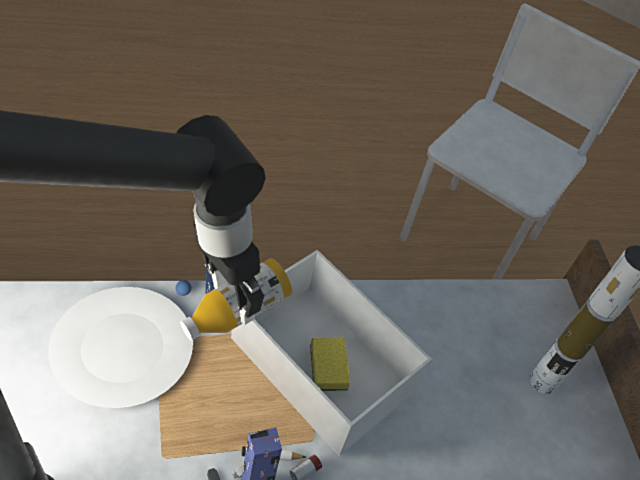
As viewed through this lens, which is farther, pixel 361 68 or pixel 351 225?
pixel 361 68

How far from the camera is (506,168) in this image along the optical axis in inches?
93.95

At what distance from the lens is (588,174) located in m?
3.135

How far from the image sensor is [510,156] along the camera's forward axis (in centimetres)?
242.8

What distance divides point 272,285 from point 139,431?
408 millimetres

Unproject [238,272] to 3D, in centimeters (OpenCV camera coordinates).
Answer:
(-10.0, 4.0, 88.0)

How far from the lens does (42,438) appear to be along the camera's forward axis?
118.1 cm

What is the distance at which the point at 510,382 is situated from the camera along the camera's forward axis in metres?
1.381

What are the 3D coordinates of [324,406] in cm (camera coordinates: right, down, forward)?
(0.7, 27.5, 118.2)

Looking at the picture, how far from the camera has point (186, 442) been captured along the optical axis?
1.210 meters

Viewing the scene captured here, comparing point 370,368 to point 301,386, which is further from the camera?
point 370,368

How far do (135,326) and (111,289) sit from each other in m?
0.091

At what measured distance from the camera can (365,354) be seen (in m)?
1.368

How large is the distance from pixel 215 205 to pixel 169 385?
22.87 inches

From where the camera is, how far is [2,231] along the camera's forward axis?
8.175 feet

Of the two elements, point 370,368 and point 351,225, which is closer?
point 370,368

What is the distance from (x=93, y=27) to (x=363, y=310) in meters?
2.520

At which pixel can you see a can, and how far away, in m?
(582,333), 1.212 m
